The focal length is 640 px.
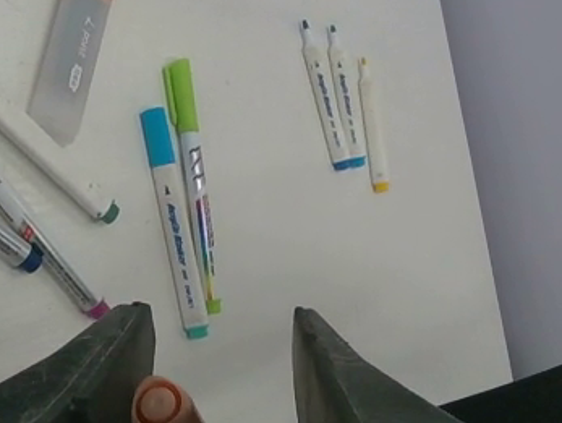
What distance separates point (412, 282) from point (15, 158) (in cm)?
37.1

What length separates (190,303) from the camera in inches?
12.90

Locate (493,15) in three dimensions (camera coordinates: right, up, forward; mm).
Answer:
(236, 219, 736)

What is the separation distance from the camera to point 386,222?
20.75 inches

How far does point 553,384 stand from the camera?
15.3cm

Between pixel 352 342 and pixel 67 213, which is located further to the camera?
pixel 352 342

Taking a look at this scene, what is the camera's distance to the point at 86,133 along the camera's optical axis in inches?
11.79

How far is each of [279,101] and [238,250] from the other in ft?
0.38

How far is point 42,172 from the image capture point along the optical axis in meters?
0.28

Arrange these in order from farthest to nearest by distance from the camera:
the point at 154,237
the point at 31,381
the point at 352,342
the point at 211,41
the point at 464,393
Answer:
the point at 464,393
the point at 352,342
the point at 211,41
the point at 154,237
the point at 31,381

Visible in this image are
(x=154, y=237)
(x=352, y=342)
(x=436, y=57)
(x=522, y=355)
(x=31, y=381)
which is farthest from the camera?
(x=522, y=355)

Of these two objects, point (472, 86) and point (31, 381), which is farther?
point (472, 86)

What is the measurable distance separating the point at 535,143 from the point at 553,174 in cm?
3.9

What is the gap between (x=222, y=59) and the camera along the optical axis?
0.39 m

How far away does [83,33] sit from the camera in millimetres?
289

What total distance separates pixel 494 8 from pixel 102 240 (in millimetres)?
594

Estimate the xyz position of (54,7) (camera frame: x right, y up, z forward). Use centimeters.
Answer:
(-10.7, 9.6, 29.7)

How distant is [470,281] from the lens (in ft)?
2.15

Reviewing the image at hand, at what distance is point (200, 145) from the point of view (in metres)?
0.35

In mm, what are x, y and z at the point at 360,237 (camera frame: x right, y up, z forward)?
(60, -20, 492)

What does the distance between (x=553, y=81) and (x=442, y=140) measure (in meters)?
0.15

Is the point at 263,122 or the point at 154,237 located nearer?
the point at 154,237

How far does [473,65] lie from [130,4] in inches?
20.44
